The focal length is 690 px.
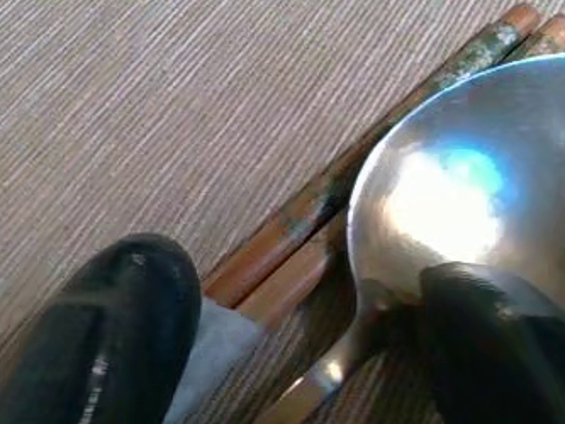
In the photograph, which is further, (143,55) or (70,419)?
(143,55)

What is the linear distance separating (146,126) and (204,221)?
25 mm

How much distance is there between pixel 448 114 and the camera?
0.133 metres

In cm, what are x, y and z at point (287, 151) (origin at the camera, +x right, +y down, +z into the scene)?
(0.1, -1.1, 12.6)

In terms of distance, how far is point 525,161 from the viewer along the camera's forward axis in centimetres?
12.7

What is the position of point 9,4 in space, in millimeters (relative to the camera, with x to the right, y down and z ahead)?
(-60, -46, 148)

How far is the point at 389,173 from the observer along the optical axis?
0.127 m

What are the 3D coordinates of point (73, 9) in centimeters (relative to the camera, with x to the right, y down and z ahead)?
(-4.6, -4.4, 14.7)

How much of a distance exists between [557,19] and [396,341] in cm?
8.1

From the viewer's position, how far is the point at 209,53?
14.1cm

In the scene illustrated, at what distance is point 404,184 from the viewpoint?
127 millimetres

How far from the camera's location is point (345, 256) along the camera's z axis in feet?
0.372

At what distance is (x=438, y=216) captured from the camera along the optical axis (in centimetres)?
12.3

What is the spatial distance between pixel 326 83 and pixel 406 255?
0.039 metres

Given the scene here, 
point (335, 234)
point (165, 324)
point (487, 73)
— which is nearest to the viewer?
point (165, 324)

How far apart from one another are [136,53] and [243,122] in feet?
0.097

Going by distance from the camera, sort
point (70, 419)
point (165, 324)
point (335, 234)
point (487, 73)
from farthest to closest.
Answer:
point (487, 73), point (335, 234), point (165, 324), point (70, 419)

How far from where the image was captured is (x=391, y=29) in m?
0.145

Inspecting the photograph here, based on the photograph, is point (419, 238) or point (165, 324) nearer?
point (165, 324)

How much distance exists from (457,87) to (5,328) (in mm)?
93

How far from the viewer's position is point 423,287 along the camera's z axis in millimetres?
107

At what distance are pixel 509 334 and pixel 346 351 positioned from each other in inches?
1.05
